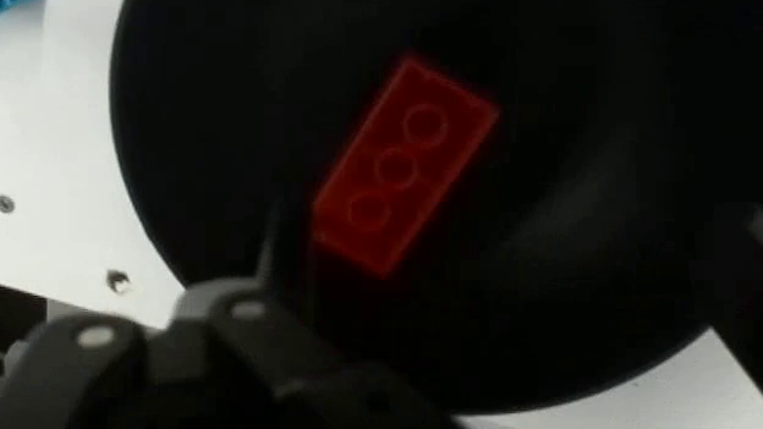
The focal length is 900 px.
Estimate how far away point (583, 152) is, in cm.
27.5
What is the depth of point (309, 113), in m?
0.29
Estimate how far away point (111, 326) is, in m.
0.11
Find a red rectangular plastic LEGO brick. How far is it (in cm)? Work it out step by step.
Position in the image: (404, 169)
Endpoints: (344, 259), (455, 79)
Size in the image = √((455 - 344)² + (259 - 79)²) = 211 px
True size ≈ 6.4 cm
Distance = focal length × true size / size in the image = 900 × 6.4 / 211 = 27.3 cm
